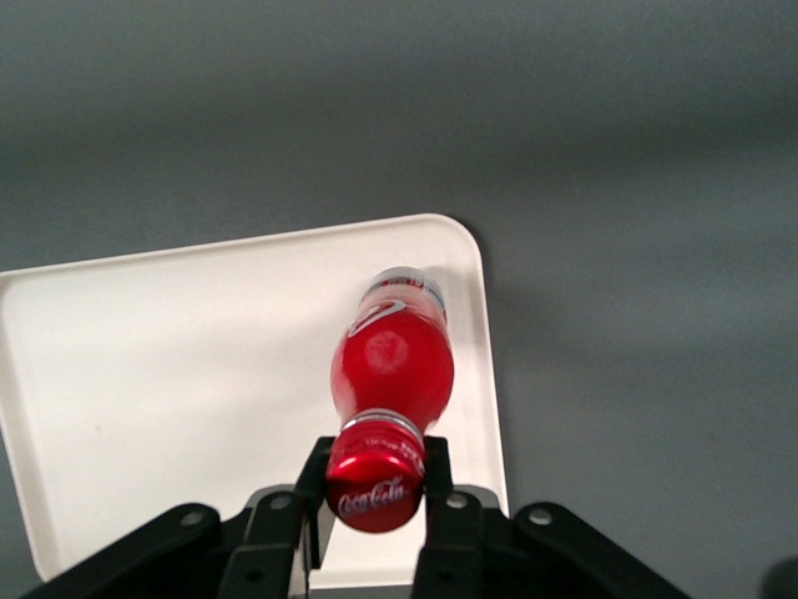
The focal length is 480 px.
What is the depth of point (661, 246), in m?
0.31
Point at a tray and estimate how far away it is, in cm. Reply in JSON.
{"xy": [165, 374], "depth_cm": 35.7}
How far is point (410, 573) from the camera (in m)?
0.36
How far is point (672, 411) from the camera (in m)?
0.33
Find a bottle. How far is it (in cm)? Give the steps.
Pixel: (392, 374)
Edges: (333, 397), (447, 402)
Apparent span = √((447 - 333)² + (402 - 397)²) = 114 px
Real span ≈ 4.0 cm
Distance = focal length · real span / apparent span = 480 · 4.0 / 114 = 16.8 cm
